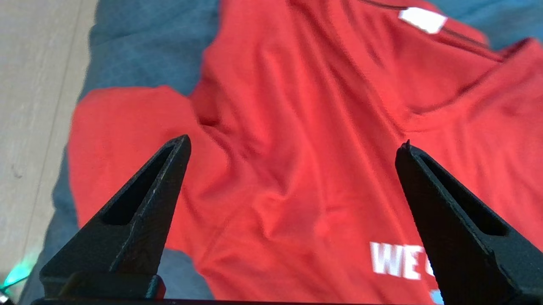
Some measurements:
(1) From the camera's point of view, which is nearer: point (298,58) or point (124,115)?
Solution: Point (124,115).
(2) From the camera's point of view, which is nearer: point (485,196) or point (205,286)?
Solution: Point (205,286).
(3) From this vantage point, how far off is point (334,285)?
Solution: Around 19.8 centimetres.
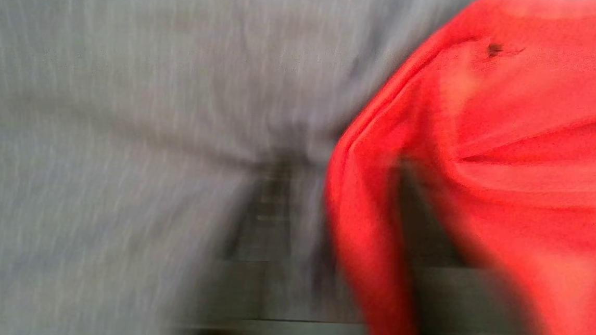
(4) From this vantage point, how far off is point (505,11)?
Solution: Around 10.6 centimetres.
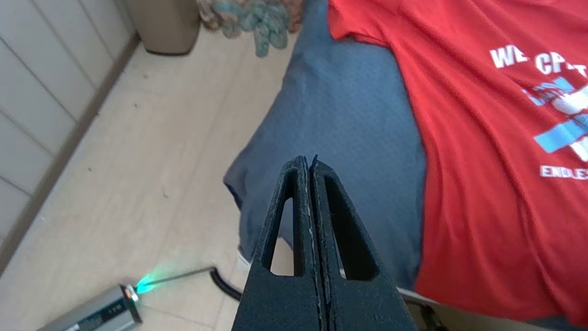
(5) From this vantage point, how far off is point (384,125)?
Solution: Around 41.2 centimetres.
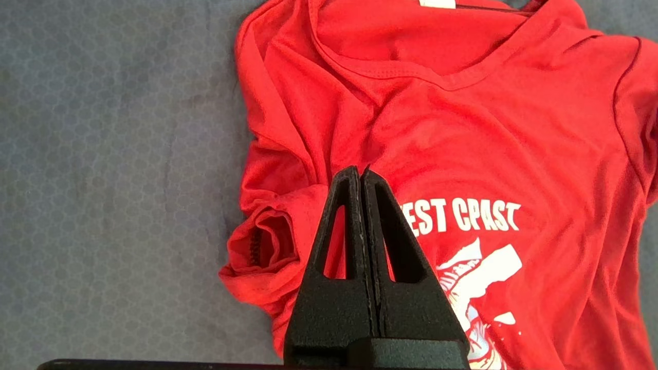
(6) From this vantage point, how far off is point (388,81)?
Solution: Around 22.8 centimetres.
